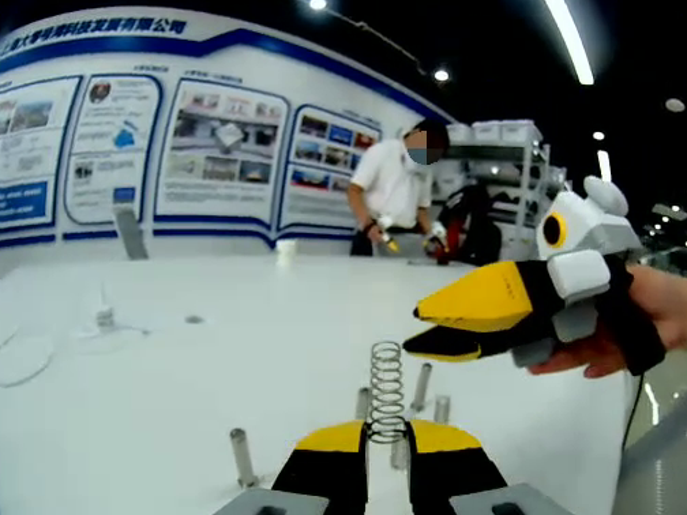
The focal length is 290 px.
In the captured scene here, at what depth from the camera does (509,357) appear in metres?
0.433

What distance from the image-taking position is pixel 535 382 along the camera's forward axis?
34.3 cm

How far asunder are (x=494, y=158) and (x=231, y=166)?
2361 millimetres

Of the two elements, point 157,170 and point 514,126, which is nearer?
point 157,170

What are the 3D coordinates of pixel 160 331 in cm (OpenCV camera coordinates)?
(-30.1, 11.0, 38.9)

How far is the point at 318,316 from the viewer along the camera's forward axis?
21.87 inches

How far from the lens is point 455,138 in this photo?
2.479 metres

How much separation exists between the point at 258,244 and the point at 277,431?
2.194m

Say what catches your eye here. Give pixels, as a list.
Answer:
- spring [386,384]

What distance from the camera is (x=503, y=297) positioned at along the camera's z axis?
0.353 ft

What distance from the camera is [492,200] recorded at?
2.182m

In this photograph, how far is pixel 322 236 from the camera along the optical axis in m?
2.676

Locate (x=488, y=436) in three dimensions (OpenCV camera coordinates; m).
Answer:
(0.149, 0.187, 0.233)

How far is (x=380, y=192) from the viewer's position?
1.661 m

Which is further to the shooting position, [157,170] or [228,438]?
[157,170]

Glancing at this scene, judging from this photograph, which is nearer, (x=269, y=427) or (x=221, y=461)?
(x=221, y=461)

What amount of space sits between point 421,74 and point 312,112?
150.0cm

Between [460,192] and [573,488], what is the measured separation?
2.478 m
